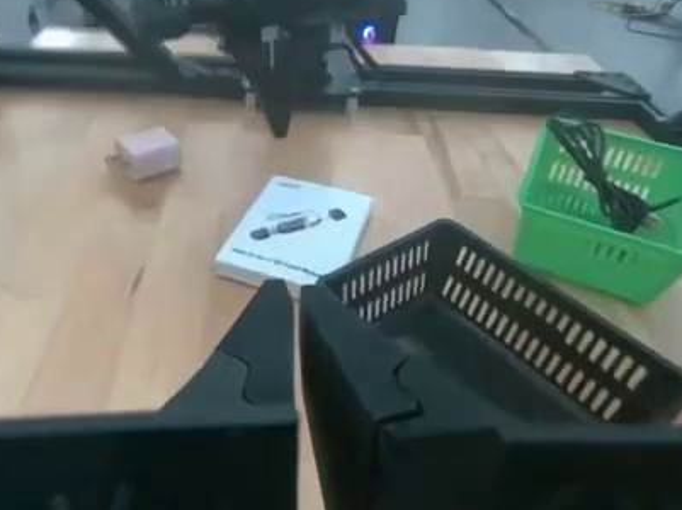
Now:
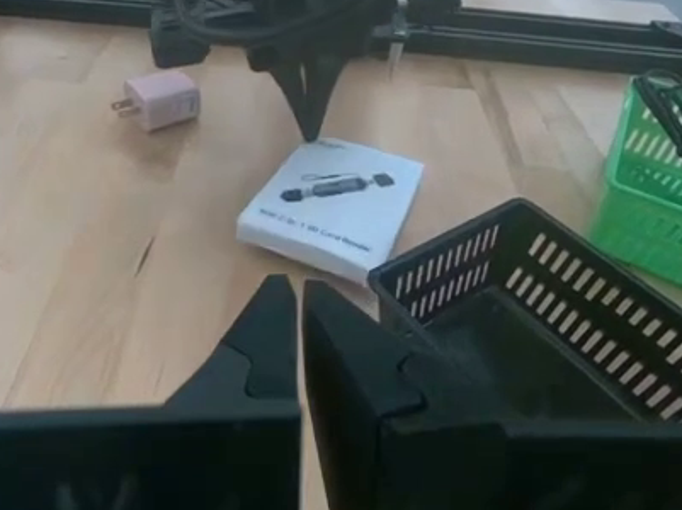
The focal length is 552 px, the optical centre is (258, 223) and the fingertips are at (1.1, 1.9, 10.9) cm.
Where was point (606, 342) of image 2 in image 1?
[531, 339]
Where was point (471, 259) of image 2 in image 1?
[408, 270]
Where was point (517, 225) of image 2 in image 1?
[444, 240]
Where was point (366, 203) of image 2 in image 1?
[322, 235]
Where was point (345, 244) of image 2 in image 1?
[304, 274]
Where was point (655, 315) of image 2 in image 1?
[565, 313]
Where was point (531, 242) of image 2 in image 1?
[457, 254]
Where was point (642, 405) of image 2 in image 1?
[564, 392]
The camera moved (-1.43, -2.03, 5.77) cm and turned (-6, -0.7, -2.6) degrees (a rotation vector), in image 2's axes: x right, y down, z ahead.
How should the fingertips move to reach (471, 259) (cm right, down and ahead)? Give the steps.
In image 1: (408, 270)
Lens distortion: small
Without the rotation = (408, 270) rotated by (6, 0.7, 2.6) degrees = (414, 219)
Parallax in x = 414 - 471 = -57 px
Pixels from centre = 414 - 258 = 156 px
Depth = (focal length · move right - pixels from centre · move ahead) / parallax = (552 · (-1.43) - 156 · 5.77) / (-57) = (-789.36 - 900.12) / (-57) = -1689.48 / (-57) = 29.6 cm
Right of the camera = (x - centre x) · depth / focal length = (471 - 258) · 29.6 / 552 = 11.4 cm
Down from the camera = (y - centre y) · depth / focal length = (259 - 223) · 29.6 / 552 = 1.9 cm
Offset = (right, down, depth) - fingertips = (11.4, 1.9, 29.6) - (1.1, 1.9, 10.9) = (10.3, 0.0, 18.7) cm
Would the fingertips close on that exact spot? no
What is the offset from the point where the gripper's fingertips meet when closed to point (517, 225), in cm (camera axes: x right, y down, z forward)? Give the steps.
In image 1: (444, 240)
Lens distortion: small
Without the rotation = (444, 240) rotated by (6, 0.7, 2.6) degrees = (452, 191)
Parallax in x = 452 - 517 = -65 px
Pixels from centre = 452 - 258 = 194 px
Depth = (focal length · move right - pixels from centre · move ahead) / parallax = (552 · (-1.43) - 194 · 5.77) / (-65) = (-789.36 - 1119.38) / (-65) = -1908.74 / (-65) = 29.4 cm
Right of the camera = (x - centre x) · depth / focal length = (517 - 258) · 29.4 / 552 = 13.8 cm
Down from the camera = (y - centre y) · depth / focal length = (225 - 223) · 29.4 / 552 = 0.1 cm
Offset = (right, down, depth) - fingertips = (13.8, 0.1, 29.4) - (1.1, 1.9, 10.9) = (12.7, -1.8, 18.5) cm
Would the fingertips close on that exact spot? no
